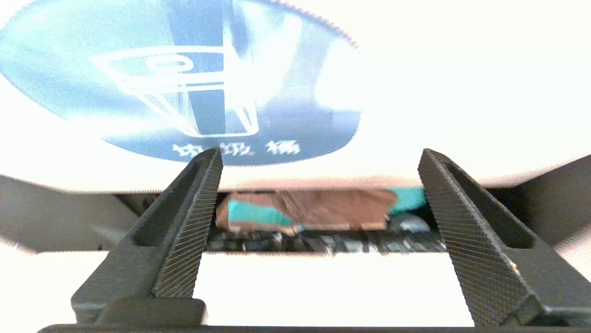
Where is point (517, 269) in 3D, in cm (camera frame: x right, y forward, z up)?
(5.0, 6.7, -2.2)

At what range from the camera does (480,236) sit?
0.262 ft

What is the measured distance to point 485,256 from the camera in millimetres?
77

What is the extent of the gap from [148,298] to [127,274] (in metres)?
0.011

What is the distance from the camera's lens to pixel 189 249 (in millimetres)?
84

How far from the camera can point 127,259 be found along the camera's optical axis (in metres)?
0.069

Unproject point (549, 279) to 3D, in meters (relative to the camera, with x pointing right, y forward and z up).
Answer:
(0.055, 0.065, -0.024)

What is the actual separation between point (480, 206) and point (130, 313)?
0.095m

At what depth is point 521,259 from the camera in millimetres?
69

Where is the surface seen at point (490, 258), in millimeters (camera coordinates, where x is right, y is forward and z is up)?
(50, 75, -22)

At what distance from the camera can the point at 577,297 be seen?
6.0 cm

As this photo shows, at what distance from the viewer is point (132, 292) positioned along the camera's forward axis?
6.1 cm

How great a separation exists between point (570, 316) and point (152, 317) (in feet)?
0.264

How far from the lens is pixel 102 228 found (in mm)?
299

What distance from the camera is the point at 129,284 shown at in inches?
2.45

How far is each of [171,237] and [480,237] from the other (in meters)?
0.081
